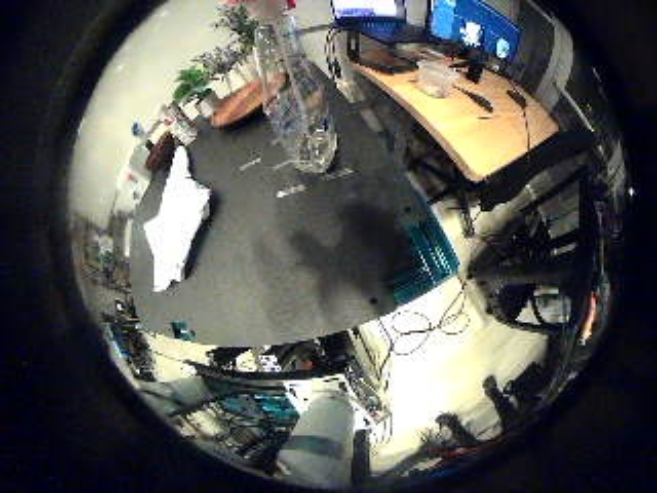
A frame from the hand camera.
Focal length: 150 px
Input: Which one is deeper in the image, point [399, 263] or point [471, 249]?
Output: Point [471, 249].
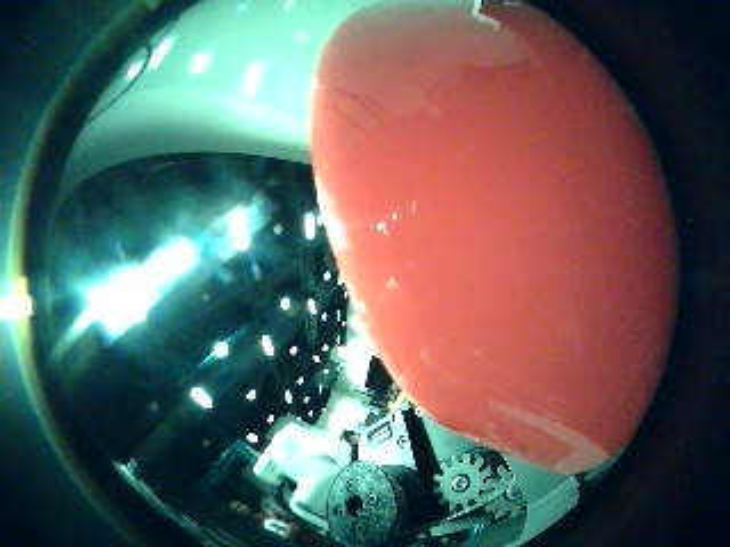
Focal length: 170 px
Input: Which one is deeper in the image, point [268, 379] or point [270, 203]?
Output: Point [268, 379].
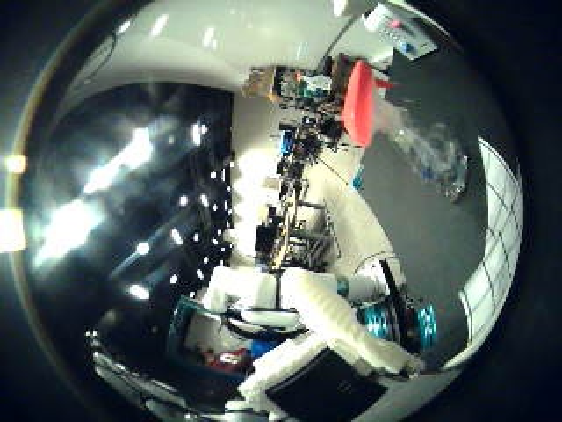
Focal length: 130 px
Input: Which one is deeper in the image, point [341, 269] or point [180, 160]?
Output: Point [180, 160].
